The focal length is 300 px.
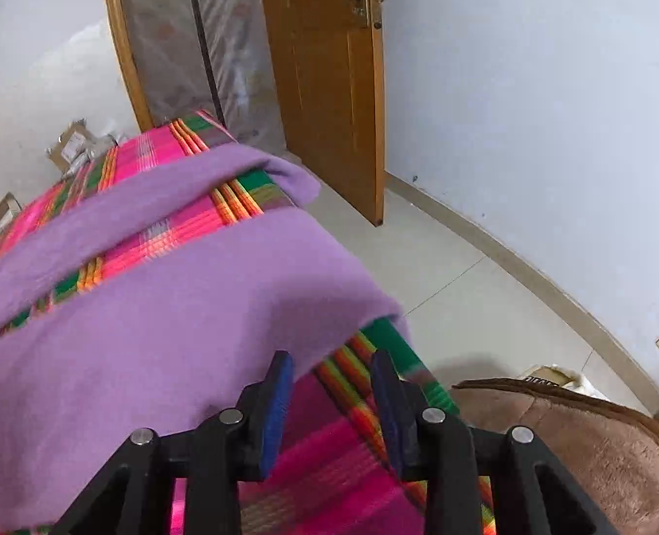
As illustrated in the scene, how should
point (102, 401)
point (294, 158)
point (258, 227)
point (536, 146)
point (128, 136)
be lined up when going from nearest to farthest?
point (102, 401), point (258, 227), point (536, 146), point (128, 136), point (294, 158)

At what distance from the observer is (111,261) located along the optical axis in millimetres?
221

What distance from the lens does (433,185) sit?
1.25 metres

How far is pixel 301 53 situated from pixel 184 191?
133.2 centimetres

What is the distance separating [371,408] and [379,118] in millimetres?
1055

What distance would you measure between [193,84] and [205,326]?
1742 mm

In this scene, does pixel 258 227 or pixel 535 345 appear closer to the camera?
pixel 258 227

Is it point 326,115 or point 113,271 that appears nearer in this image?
point 113,271

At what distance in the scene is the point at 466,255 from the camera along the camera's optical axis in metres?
1.11

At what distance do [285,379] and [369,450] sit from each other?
47 millimetres

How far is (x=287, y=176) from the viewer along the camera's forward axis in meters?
0.28

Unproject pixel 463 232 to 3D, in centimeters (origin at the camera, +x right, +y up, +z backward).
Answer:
(56.8, 15.2, -117.7)

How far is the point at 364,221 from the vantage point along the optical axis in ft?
4.39

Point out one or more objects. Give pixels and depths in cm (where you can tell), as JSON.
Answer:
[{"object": "wooden door", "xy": [329, 64], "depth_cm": 104.4}, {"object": "plaid cloth", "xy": [334, 450], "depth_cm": 10.6}, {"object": "brown cushioned seat", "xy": [594, 455]}]

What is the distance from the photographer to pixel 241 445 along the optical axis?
0.07 meters

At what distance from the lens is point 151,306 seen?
16.4 cm

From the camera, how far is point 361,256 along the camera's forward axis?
1190 mm

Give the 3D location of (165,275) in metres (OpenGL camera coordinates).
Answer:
(-0.111, -0.005, -0.181)
